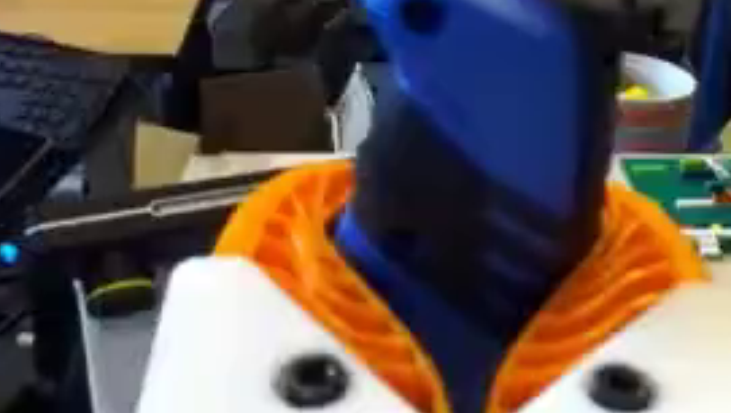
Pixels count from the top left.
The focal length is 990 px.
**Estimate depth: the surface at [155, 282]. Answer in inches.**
11.5 in

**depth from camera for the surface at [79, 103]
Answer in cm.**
92.5 cm

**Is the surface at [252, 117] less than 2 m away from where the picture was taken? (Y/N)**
Y

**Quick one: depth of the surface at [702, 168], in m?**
0.939 m

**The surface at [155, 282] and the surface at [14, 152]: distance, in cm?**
65.5 cm

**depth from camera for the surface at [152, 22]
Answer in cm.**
138.7 cm

